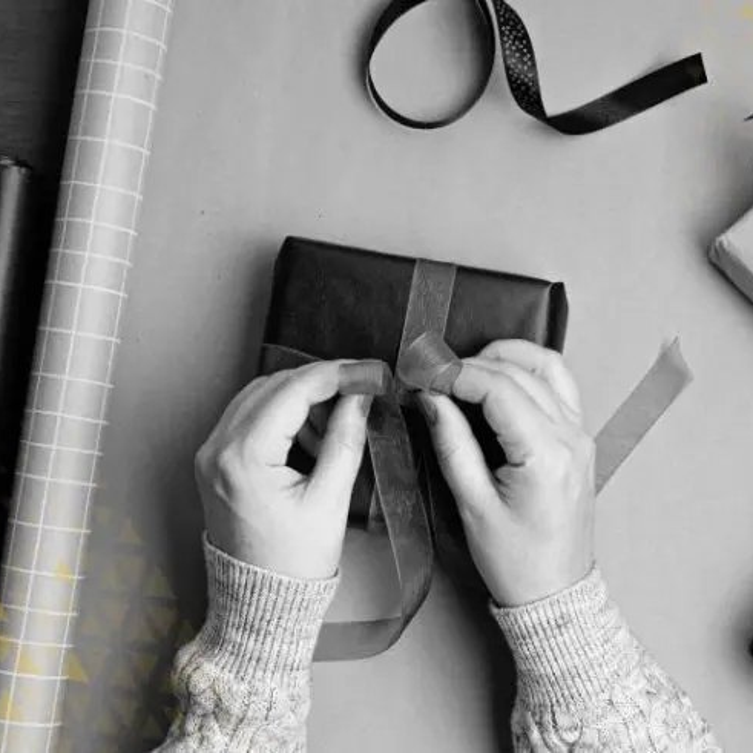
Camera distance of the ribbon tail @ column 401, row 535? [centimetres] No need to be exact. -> 99 centimetres
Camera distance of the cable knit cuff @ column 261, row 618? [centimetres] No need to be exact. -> 96 centimetres
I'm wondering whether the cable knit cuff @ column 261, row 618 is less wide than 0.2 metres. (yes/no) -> yes
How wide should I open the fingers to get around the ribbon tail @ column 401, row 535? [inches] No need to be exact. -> 1 inch
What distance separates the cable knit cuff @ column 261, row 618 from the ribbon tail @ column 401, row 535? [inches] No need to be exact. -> 3 inches
